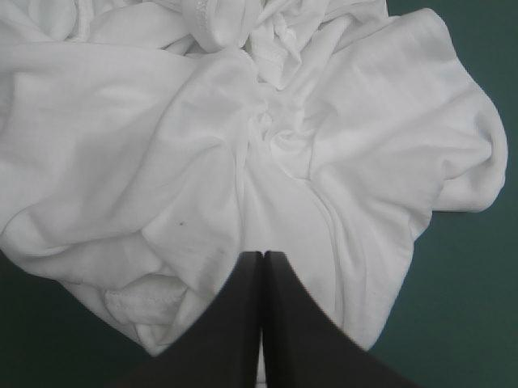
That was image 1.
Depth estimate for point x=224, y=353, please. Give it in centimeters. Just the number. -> 6.9
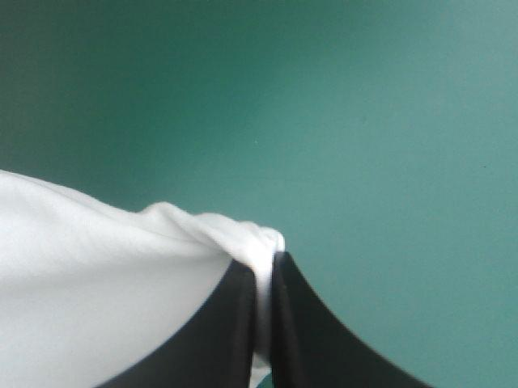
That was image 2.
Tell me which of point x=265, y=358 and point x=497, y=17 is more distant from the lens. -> point x=497, y=17
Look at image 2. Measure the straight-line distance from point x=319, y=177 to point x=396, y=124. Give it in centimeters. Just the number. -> 6.7
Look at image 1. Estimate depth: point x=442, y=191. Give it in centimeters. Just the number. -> 24.3
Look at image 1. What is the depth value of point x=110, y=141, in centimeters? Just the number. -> 22.5
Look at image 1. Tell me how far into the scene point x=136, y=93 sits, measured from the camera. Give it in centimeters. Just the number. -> 23.3
